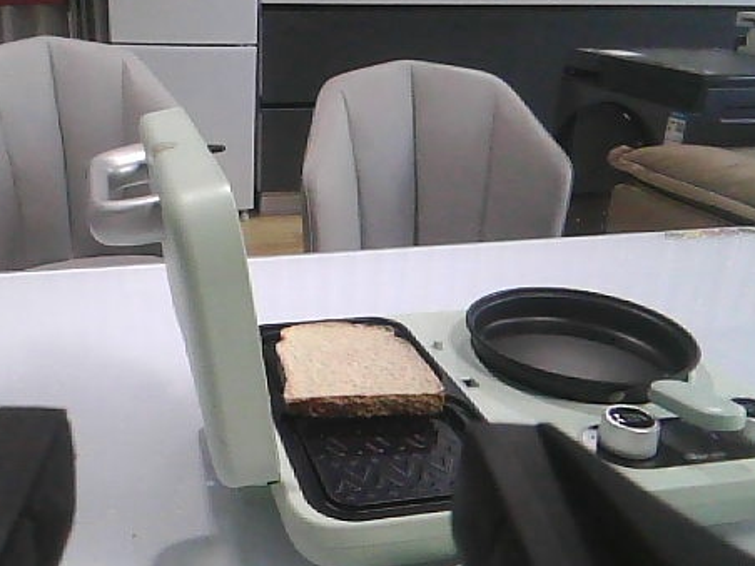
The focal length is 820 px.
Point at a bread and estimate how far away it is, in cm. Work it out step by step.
Position in the image: (343, 369)
Edges: (283, 368), (431, 368)
Span in pixels = 431 - 283 = 148 px
Actual span ≈ 10.2 cm
Distance = focal length · actual span / span in pixels = 820 · 10.2 / 148 = 56.5 cm
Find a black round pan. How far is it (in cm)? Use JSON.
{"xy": [558, 341], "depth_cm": 65.5}
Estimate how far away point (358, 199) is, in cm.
145.0
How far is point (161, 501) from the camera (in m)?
0.54
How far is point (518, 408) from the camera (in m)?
0.54
